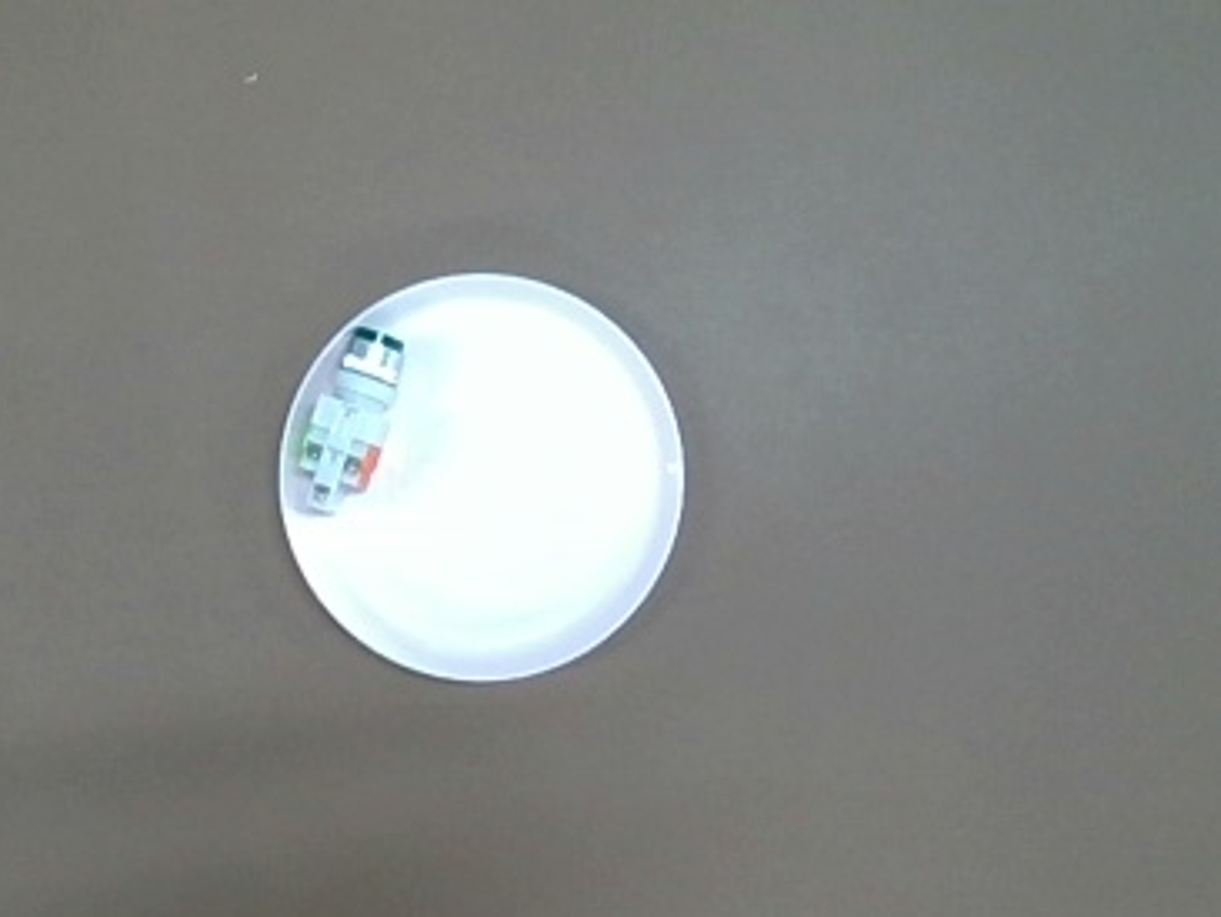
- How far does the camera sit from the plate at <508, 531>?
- 60.6 cm or so.
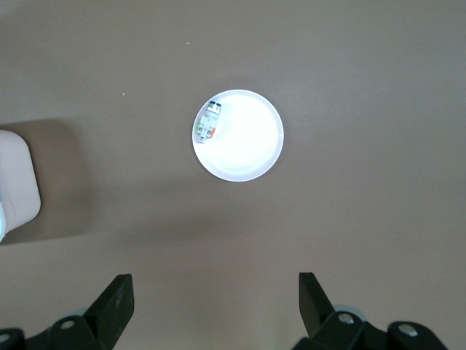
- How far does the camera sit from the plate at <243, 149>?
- 58.8 cm or so.
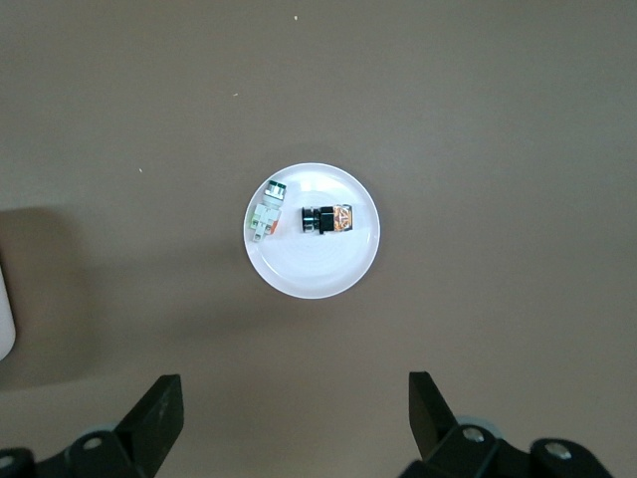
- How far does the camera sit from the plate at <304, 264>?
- 54.2 cm or so.
